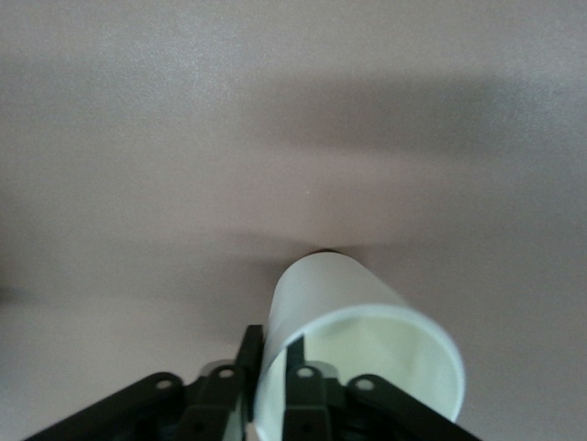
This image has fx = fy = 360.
Is pixel <149, 44> nearer to the point the photo was taken from than pixel <498, 268>?
Answer:
yes
Camera-to-pixel <215, 225> range? Measure in inches. Digits only.
Answer:
7.8
How far is pixel <410, 180> from me, looking through this camera? Measure in inches. Digits only.
Answer:
7.3
Check whether the distance from the camera to pixel <217, 118> exceeds 3 in.
Answer:
yes
So how far away from us is pixel <531, 238> in this picture? Measure in inches. Digits only.
Answer:
7.6
How far away from the viewer does pixel <349, 249> sit? Measure in inches. Digits only.
Answer:
7.9
